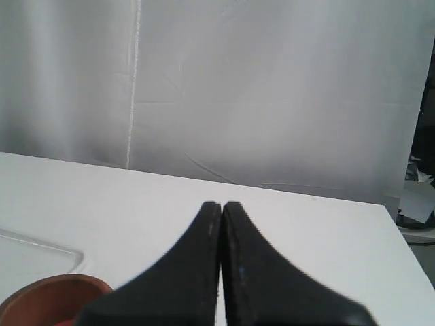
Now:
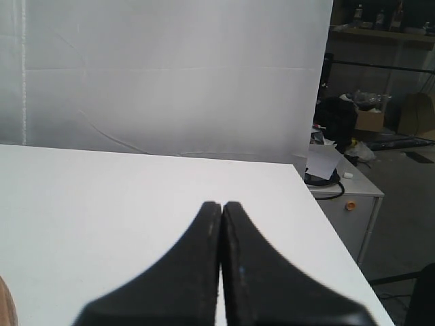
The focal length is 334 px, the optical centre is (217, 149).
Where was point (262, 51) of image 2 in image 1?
[352, 87]
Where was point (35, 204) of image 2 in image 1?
[137, 225]
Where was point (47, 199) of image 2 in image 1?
[147, 221]
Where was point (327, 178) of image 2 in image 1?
[423, 221]
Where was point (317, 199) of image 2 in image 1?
[409, 243]
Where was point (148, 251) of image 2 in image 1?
hidden
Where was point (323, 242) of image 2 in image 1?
[418, 296]
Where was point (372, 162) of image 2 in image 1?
out of view
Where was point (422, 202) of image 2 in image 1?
out of view
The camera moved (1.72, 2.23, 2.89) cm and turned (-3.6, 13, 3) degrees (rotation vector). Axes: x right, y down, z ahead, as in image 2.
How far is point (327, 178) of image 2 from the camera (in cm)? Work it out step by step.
Same point in image 1: (423, 221)
Lens distortion: small
Corrected for the turn = (423, 221) rotated by (3.6, -13, -3) degrees = (331, 185)
Parallax in y = 185 − 178 = 7 px, too small to triangulate
Depth ≈ 108.3 cm
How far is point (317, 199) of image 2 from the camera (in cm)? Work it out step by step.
Same point in image 1: (409, 243)
Lens distortion: small
Corrected for the turn = (409, 243) rotated by (3.6, -13, -3) degrees = (320, 206)
Parallax in y = 206 − 199 = 7 px, too small to triangulate
Depth ≈ 103.2 cm
